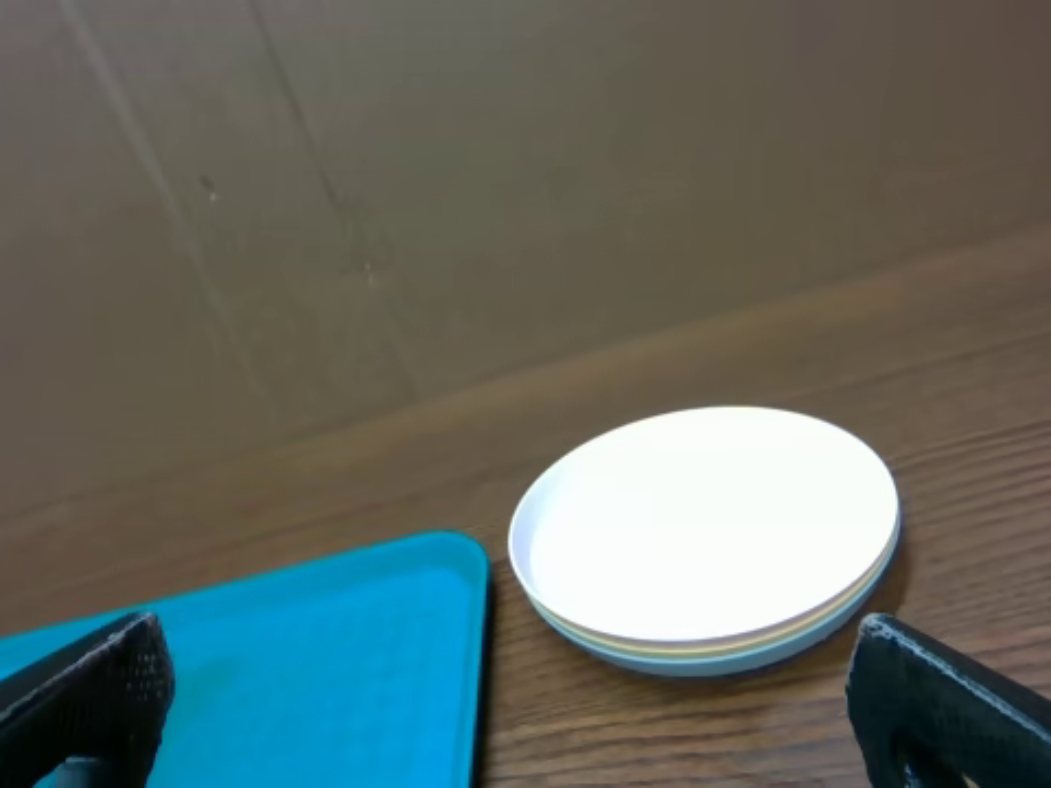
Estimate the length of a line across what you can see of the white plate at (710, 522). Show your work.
Real size ≈ 17.9 cm
Edges: (510, 557), (897, 492)
Apparent size = √((897 − 510)² + (557 − 492)²) = 392 px
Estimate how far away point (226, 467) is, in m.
0.662
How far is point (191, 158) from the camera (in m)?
0.576
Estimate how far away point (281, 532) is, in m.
0.522
